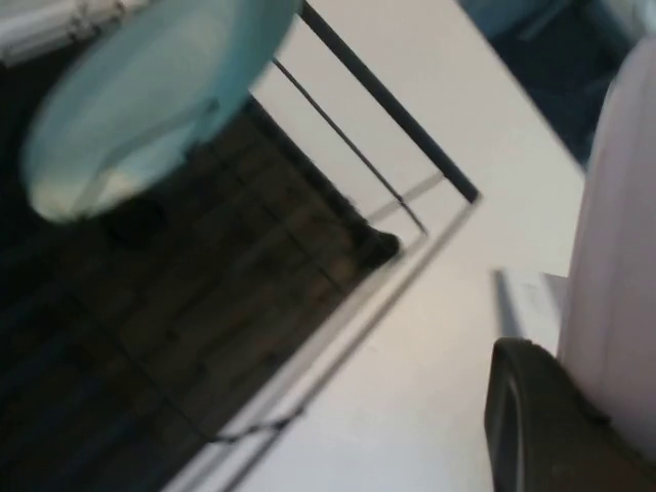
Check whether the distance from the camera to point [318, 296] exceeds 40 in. no
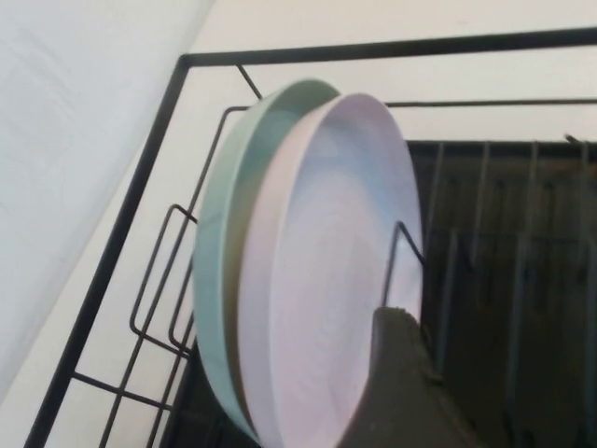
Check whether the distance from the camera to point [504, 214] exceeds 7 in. yes
